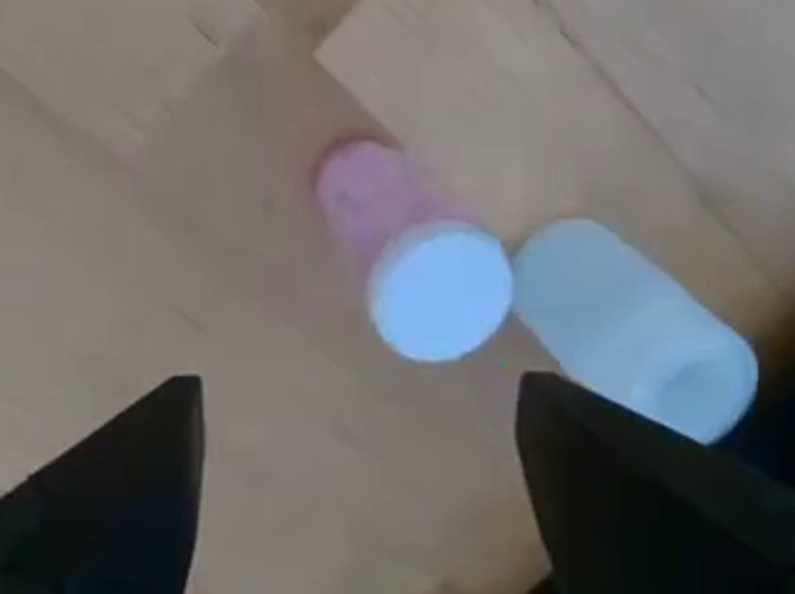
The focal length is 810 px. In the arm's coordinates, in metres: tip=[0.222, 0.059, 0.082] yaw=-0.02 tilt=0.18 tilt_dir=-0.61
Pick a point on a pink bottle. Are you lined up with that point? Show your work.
Pink bottle: pixel (395, 228)
Going straight down, the gripper lands at: (287, 167)
Offset right in the image ≈ 0.014 m
Offset up in the image ≈ 0.004 m
Image right, in the arm's axes = (cos(yaw), sin(yaw)) = (cos(-0.02), sin(-0.02)) = (1.000, -0.020)
Image up, in the arm's axes = (-sin(yaw), cos(yaw)) = (0.020, 1.000)
Move = offset right * image right + offset up * image up = 0.014 * (1.000, -0.020) + 0.004 * (0.020, 1.000) = (0.014, 0.004) m
Target = tip + move = (0.222, 0.059) + (0.014, 0.004) = (0.236, 0.063) m
Distance to move = sqrt(0.014^2 + 0.004^2) = 0.015 m
Lined up (within 0.02 m)? 0.015 < 0.02, so yes
